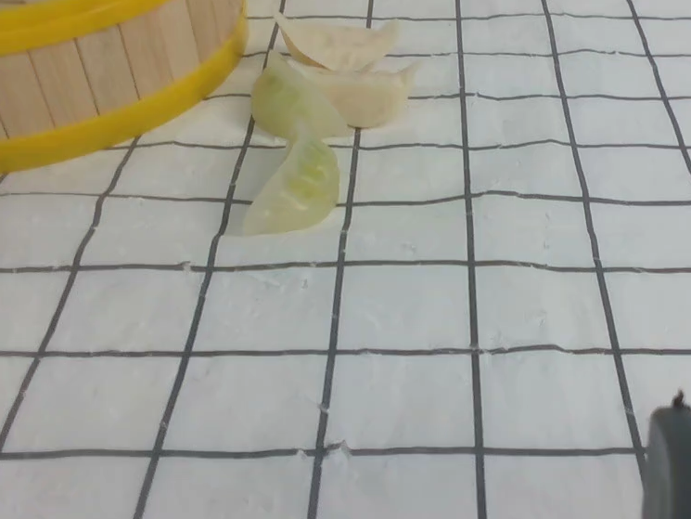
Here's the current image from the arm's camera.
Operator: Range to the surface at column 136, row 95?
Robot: ~0.378 meters.
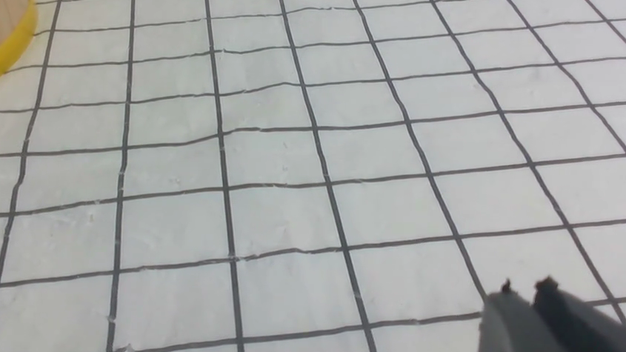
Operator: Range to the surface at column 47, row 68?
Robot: ~0.376 meters.
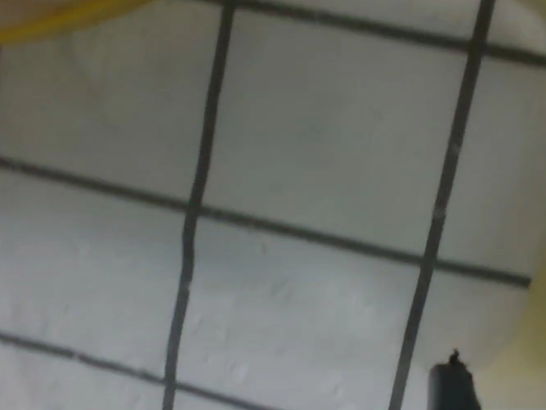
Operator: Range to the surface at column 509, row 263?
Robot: ~0.140 meters.
